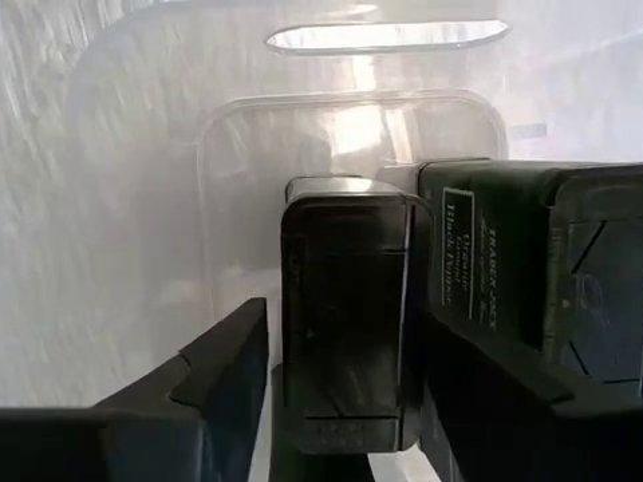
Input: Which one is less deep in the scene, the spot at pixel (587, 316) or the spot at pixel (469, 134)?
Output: the spot at pixel (587, 316)
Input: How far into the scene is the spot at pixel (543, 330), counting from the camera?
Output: about 9.5 centimetres
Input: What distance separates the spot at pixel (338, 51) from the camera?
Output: about 16.4 centimetres
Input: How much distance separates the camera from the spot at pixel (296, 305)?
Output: about 8.9 centimetres
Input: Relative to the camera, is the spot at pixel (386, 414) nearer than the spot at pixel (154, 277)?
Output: yes
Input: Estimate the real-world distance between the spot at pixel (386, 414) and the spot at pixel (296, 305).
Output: about 3.1 centimetres
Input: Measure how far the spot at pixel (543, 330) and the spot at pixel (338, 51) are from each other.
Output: about 12.1 centimetres
